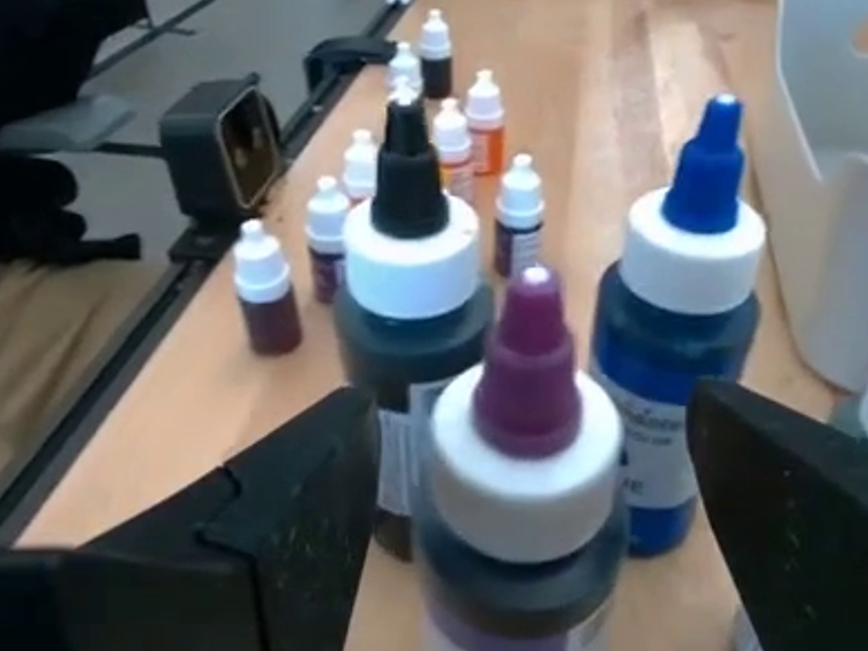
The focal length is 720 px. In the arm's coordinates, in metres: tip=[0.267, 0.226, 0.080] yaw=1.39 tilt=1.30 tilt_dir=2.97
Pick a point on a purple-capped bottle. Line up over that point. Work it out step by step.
Purple-capped bottle: pixel (523, 460)
Where the gripper would land: (537, 402)
Gap right in the picture ≈ -0.002 m
Gap up in the picture ≈ -0.010 m
Picture right, in the arm's axes = (cos(yaw), sin(yaw)) = (cos(1.39), sin(1.39)) = (0.180, 0.984)
Picture up, in the arm's axes = (-sin(yaw), cos(yaw)) = (-0.984, 0.180)
Move = gap right * picture right + gap up * picture up = -0.002 * (0.180, 0.984) + (-0.010) * (-0.984, 0.180) = (0.009, -0.004) m
Target = tip + move = (0.267, 0.226) + (0.009, -0.004) = (0.276, 0.222) m
Distance to move = sqrt(0.009^2 + (-0.004)^2) = 0.010 m
Already lined up (within 0.02 m)? 0.010 < 0.02, so yes
